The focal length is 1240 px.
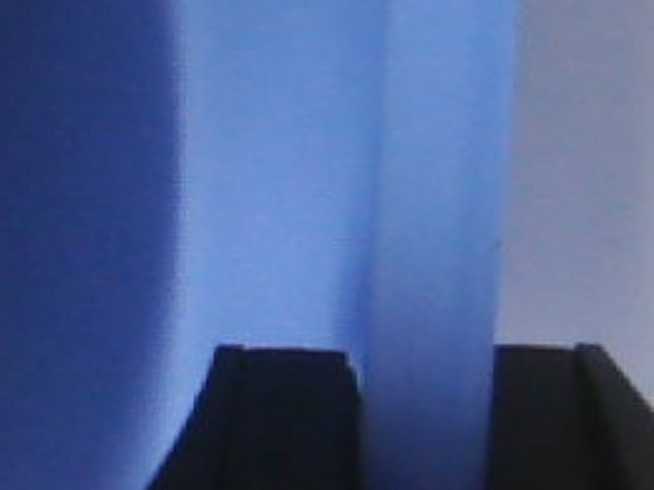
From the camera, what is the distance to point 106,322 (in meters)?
0.198

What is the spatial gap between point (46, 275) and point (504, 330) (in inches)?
3.05

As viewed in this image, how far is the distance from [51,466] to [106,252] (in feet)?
0.108

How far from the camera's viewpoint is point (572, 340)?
0.211 m

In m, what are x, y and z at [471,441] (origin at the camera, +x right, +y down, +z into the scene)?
(0.011, 0.014, 0.092)

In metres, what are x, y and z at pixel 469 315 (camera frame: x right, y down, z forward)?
(0.011, 0.005, 0.094)

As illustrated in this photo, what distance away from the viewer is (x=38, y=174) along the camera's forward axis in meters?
0.204

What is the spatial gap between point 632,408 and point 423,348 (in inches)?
0.67

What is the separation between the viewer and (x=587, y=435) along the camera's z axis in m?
0.096

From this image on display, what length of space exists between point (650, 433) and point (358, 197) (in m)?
0.093

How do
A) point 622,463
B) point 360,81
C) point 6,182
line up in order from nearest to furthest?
point 622,463 < point 360,81 < point 6,182

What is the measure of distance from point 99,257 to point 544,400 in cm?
11.1

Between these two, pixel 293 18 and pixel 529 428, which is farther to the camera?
pixel 293 18

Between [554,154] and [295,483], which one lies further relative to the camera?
[554,154]

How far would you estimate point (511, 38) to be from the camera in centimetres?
9.9

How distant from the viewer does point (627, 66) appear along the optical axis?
0.662 ft

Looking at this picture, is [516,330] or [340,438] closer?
[340,438]

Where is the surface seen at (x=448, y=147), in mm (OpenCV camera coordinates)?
(10, -8, 100)

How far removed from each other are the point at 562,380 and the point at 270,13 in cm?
9.6

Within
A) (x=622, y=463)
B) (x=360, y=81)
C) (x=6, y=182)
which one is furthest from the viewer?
(x=6, y=182)

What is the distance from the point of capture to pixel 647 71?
0.200 m

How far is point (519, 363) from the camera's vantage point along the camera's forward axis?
108mm

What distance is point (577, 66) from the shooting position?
0.679ft
